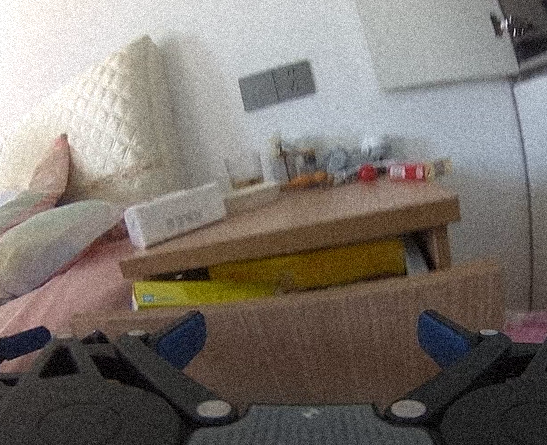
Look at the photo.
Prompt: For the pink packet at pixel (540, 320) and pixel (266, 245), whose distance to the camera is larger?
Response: pink packet at pixel (540, 320)

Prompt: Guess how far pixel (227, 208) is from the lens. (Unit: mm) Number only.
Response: 532

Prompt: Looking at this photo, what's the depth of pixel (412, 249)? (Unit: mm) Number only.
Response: 374

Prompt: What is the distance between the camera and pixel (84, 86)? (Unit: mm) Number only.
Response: 722

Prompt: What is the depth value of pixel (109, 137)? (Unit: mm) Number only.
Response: 713

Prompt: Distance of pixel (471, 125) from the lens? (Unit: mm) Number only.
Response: 634

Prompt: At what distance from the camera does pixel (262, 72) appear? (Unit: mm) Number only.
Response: 727

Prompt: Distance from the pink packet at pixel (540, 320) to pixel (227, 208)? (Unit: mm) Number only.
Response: 630

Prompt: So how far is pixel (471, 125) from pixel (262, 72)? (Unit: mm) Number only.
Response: 498

